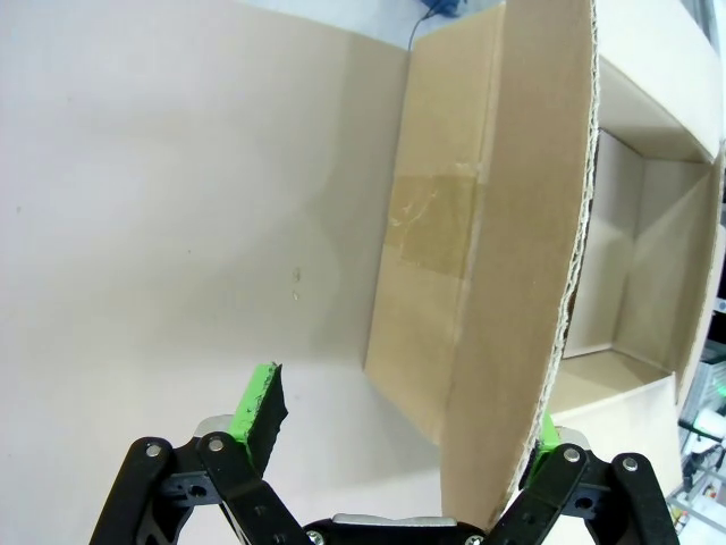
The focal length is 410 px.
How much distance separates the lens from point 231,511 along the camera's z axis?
7.2cm

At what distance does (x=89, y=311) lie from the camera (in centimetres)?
21.8

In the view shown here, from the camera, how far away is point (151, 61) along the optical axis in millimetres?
202

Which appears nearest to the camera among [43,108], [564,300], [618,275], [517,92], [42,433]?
[564,300]

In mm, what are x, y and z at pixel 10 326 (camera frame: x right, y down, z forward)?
(-228, 31, 195)

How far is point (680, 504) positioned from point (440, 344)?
73.99 inches

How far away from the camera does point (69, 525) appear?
0.229 meters

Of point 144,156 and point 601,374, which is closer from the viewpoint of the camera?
point 144,156

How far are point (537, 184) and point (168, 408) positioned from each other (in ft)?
0.845

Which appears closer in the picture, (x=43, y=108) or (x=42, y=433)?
(x=43, y=108)

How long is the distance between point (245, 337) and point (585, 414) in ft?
0.868

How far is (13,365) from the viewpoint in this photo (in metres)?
0.198

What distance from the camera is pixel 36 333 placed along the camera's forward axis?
204mm

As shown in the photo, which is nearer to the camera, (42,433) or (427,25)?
(42,433)

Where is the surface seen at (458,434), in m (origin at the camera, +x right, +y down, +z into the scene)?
(0.041, 0.068, 0.167)

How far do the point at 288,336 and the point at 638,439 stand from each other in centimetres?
32.8

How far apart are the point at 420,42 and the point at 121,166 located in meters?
0.212

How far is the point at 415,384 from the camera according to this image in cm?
22.2

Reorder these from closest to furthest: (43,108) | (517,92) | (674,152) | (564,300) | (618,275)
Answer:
(564,300)
(517,92)
(43,108)
(674,152)
(618,275)

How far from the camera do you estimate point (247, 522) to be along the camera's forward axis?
0.225 ft

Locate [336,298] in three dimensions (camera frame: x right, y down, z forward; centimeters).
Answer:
(-1.9, 1.3, 28.6)

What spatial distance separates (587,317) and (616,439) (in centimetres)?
15.2

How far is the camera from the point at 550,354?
11.0 centimetres
